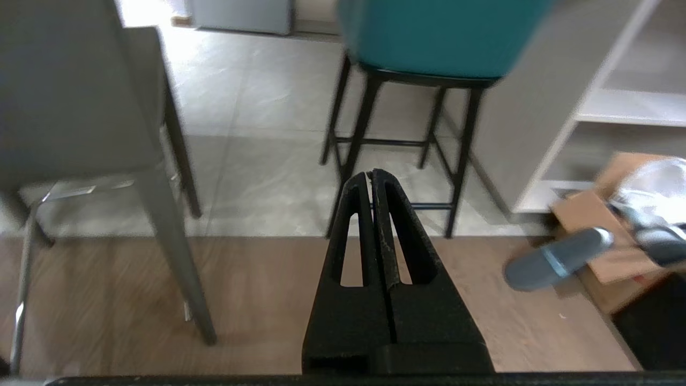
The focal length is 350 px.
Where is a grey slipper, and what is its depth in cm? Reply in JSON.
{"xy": [557, 257], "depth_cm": 96.4}
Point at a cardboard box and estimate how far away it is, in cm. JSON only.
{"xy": [620, 261], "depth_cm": 89.1}
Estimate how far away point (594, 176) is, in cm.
129.0
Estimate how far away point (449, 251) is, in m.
1.09
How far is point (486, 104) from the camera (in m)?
1.27
